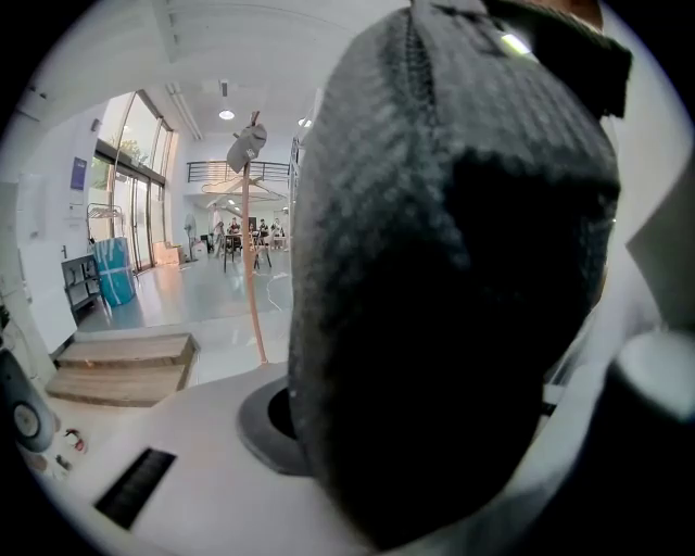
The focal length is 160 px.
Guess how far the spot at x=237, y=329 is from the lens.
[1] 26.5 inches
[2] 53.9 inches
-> [2]
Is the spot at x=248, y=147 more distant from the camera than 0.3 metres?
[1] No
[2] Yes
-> [2]
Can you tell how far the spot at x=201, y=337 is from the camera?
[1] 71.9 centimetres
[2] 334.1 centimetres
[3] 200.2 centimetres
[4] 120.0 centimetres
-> [4]
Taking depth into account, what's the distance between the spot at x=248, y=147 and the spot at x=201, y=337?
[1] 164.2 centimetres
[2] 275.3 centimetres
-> [1]
